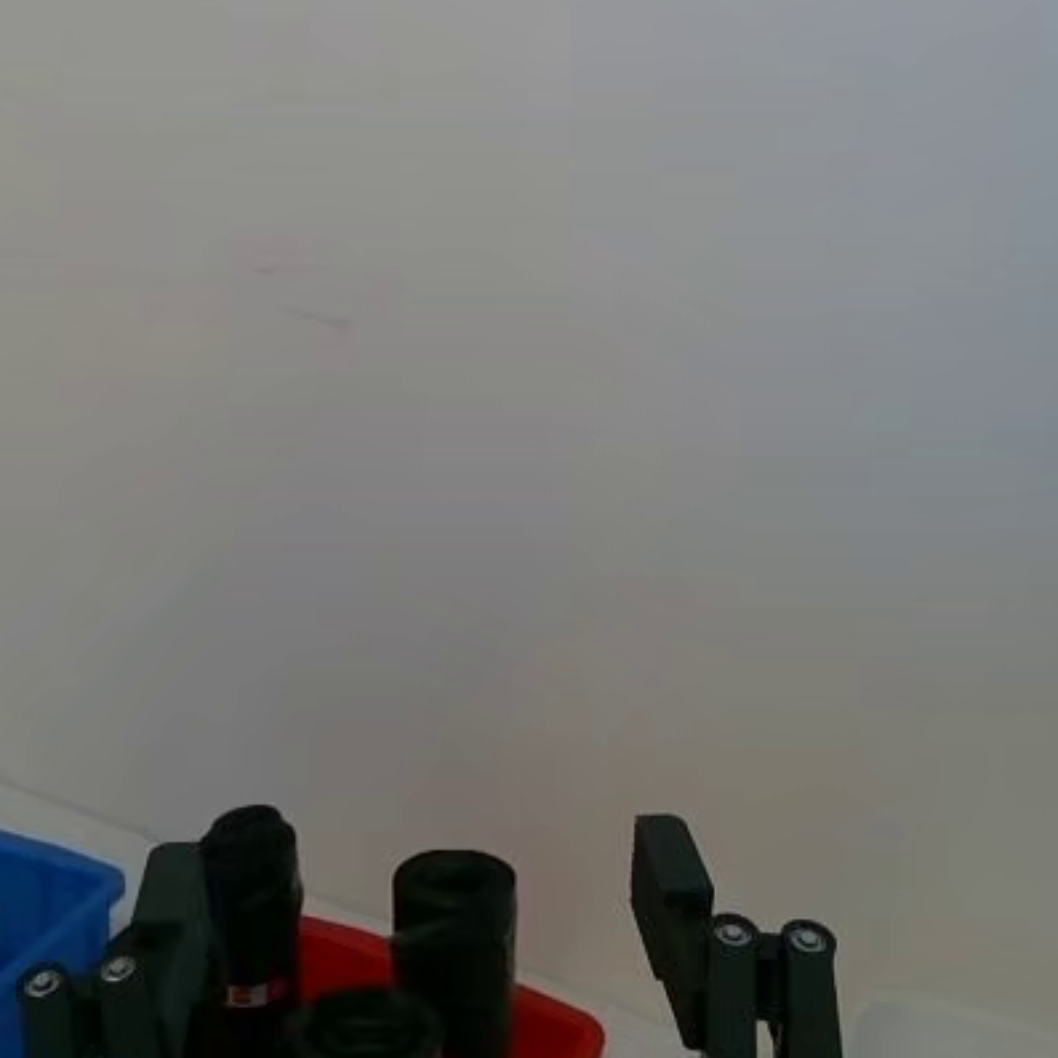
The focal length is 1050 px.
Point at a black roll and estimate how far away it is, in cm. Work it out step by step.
Pixel: (457, 899)
Endpoints: (392, 956), (512, 960)
Apparent span = sqrt((512 - 392)^2 + (960 - 956)^2) = 120 px
Actual span ≈ 4.5 cm
Distance from the camera = focal length * actual span / apparent span = 1050 * 4.5 / 120 = 39.4 cm
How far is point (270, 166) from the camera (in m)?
0.521
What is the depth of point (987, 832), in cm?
43.9
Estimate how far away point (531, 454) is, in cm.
49.5
